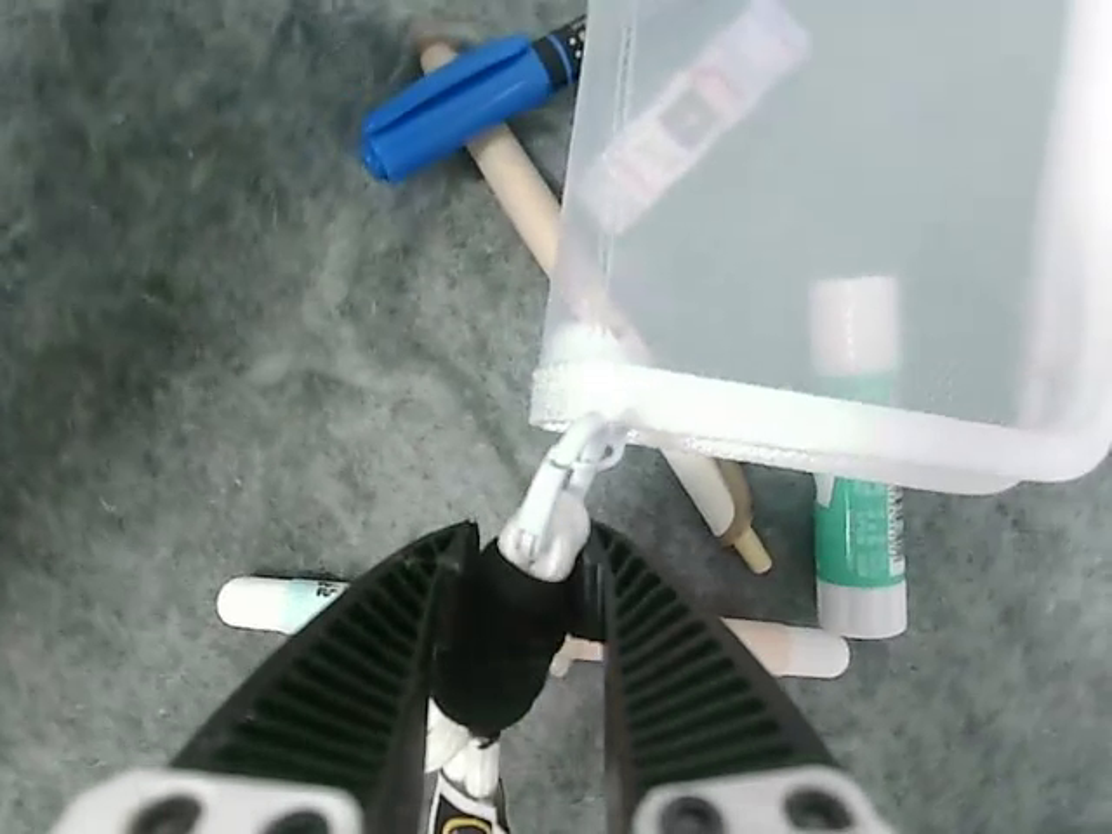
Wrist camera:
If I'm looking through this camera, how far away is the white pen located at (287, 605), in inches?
It's roughly 6.9 in from the lens.
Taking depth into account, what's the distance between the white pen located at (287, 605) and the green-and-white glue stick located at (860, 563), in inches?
I get 5.1 in.
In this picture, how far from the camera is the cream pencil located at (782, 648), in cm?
The depth is 18.4 cm.
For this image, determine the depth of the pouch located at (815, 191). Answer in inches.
The depth is 7.2 in.
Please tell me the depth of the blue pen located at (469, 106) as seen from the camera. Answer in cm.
I'd estimate 17.3 cm.
